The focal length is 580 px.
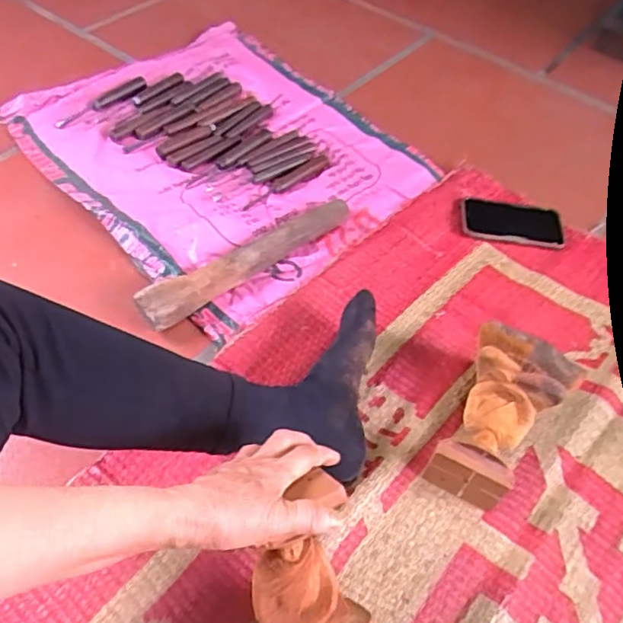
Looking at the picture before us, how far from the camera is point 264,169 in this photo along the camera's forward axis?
0.899m

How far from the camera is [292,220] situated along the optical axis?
811mm

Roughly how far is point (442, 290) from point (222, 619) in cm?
46.3

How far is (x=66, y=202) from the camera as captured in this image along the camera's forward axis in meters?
0.837

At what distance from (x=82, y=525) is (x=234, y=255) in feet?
1.504

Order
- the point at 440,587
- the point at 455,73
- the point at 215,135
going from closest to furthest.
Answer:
the point at 440,587 < the point at 215,135 < the point at 455,73

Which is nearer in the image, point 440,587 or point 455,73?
point 440,587

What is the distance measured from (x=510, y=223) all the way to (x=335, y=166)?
0.276 m

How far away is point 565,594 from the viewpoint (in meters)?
0.561

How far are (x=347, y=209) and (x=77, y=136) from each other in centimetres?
46.7

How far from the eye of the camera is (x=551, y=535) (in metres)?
0.592

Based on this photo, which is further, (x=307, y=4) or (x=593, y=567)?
(x=307, y=4)

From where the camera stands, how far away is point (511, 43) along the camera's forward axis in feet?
4.082

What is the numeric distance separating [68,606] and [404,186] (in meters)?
0.679

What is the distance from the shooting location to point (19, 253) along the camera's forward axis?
82.7 cm

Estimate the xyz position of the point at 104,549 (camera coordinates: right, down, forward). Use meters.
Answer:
(-0.125, 0.144, 0.353)

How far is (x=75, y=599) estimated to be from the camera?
0.542 metres

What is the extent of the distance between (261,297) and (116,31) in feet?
2.461

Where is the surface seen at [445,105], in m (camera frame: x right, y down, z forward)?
(0.243, -0.372, 1.057)

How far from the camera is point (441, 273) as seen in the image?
0.788m

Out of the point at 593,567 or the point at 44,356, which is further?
the point at 593,567

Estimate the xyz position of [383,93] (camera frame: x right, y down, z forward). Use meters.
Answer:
(0.132, -0.400, 1.071)

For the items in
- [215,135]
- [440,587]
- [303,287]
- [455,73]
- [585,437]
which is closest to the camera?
[440,587]
